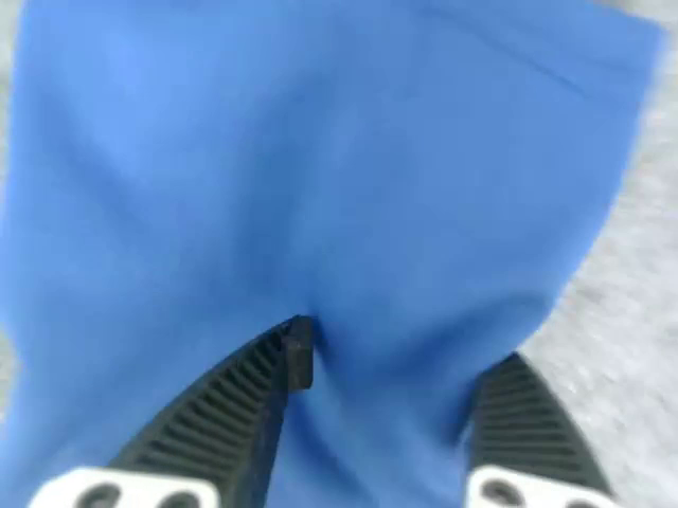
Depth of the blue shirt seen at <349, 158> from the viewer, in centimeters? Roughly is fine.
13 centimeters
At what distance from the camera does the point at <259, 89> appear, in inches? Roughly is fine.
5 inches
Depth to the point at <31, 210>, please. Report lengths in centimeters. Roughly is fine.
12 centimeters
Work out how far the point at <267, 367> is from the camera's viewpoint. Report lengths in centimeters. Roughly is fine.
11 centimeters
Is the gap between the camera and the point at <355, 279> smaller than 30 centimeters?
yes
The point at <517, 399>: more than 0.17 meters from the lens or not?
no
